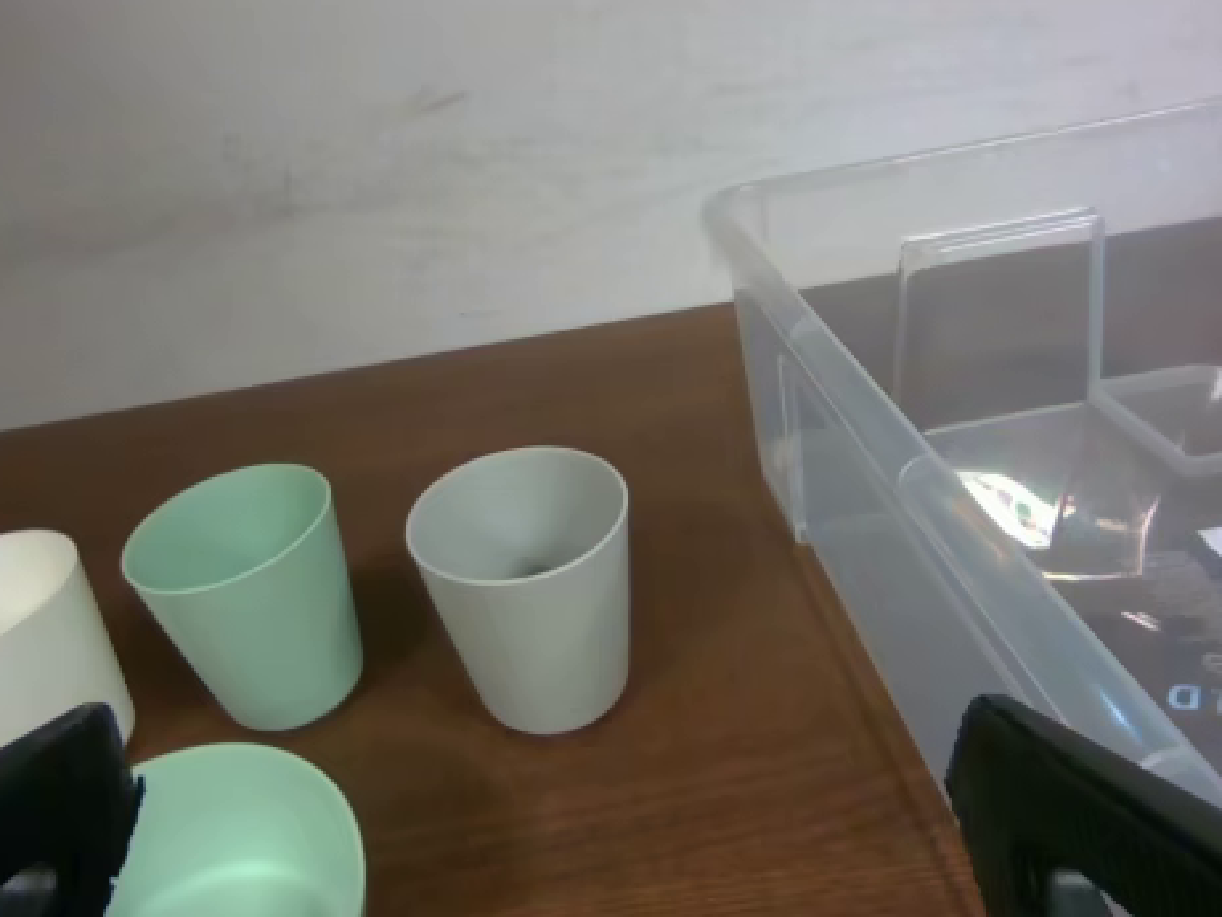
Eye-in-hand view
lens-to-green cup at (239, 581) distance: 285mm
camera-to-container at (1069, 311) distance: 407mm
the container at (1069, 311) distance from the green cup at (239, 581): 386mm
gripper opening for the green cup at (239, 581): 64mm
